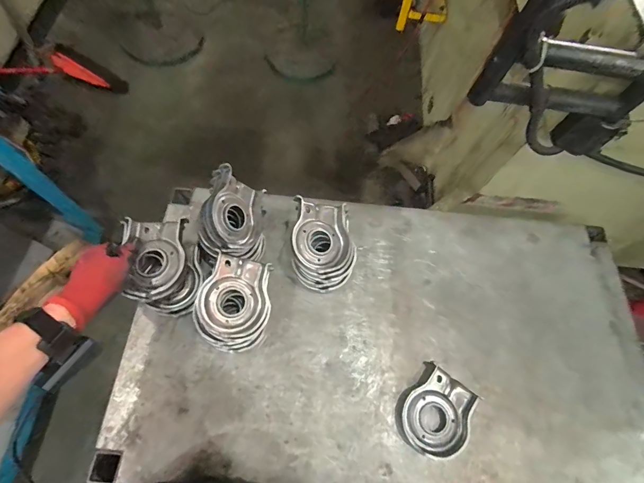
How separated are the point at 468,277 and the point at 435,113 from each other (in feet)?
3.27

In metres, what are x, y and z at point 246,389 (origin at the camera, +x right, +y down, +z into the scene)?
(-0.123, 0.240, 0.539)

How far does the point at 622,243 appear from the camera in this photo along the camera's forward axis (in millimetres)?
876

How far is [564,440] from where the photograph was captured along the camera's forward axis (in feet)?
1.77

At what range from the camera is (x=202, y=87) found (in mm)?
1641

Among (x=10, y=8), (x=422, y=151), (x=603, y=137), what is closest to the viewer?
(x=603, y=137)

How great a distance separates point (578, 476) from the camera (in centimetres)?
51.3

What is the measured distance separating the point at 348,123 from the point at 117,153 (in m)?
1.12

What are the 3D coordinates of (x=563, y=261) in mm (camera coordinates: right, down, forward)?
(473, 40, 650)

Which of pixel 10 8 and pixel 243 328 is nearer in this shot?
pixel 243 328

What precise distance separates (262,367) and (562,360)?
53.6 cm

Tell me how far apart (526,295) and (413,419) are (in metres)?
0.31

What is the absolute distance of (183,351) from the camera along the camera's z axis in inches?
21.54

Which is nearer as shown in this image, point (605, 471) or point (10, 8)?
point (605, 471)

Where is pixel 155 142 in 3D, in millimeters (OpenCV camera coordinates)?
(-765, -455, 1531)

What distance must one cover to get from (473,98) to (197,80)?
1590 mm

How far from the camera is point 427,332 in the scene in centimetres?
59.4

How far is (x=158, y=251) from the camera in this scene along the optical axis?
51.2 centimetres

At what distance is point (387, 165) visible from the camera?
1.39m

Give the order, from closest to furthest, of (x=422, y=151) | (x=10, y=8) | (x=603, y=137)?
(x=603, y=137)
(x=422, y=151)
(x=10, y=8)

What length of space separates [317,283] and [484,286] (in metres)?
0.32

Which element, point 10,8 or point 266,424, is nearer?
point 266,424

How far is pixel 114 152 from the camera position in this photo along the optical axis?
1.51 metres
